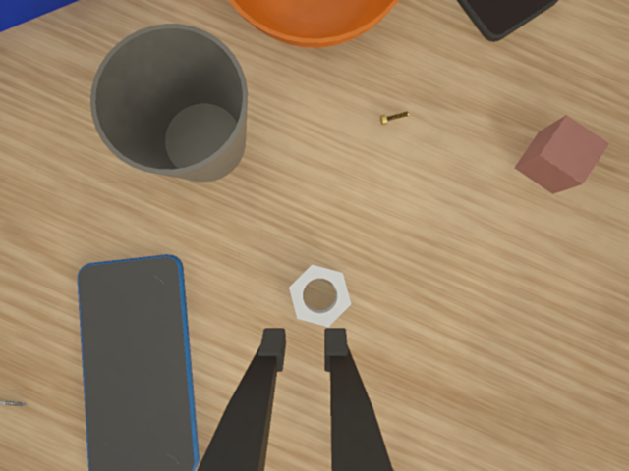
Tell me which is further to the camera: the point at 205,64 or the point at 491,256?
the point at 491,256

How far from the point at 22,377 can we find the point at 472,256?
34.2 centimetres

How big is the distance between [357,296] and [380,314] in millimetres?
22

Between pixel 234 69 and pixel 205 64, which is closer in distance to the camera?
pixel 234 69

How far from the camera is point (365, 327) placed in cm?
30.0

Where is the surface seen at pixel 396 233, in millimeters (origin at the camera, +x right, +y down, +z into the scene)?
(62, -2, 307)

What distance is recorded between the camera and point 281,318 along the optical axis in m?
0.300

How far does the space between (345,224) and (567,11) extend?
0.814 ft

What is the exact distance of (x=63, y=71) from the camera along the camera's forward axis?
31.6 cm

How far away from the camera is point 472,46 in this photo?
0.322 metres

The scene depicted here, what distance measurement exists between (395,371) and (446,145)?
6.89 inches

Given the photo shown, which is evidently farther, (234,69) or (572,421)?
(572,421)

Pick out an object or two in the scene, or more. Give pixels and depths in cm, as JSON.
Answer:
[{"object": "cup", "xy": [172, 103], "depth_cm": 29.8}, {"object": "nut", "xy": [320, 315], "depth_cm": 28.1}, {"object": "bolt", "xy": [392, 117], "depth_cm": 31.0}, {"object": "phone", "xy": [137, 365], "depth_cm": 28.8}, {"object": "cube", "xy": [561, 155], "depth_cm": 27.8}]

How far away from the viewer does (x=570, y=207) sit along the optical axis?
12.22 inches

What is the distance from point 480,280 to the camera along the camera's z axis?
305 millimetres

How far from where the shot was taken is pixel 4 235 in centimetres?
30.4

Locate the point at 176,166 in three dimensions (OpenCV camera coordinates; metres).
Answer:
(-0.104, -0.052, 0.306)

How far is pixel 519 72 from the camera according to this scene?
32.0 centimetres
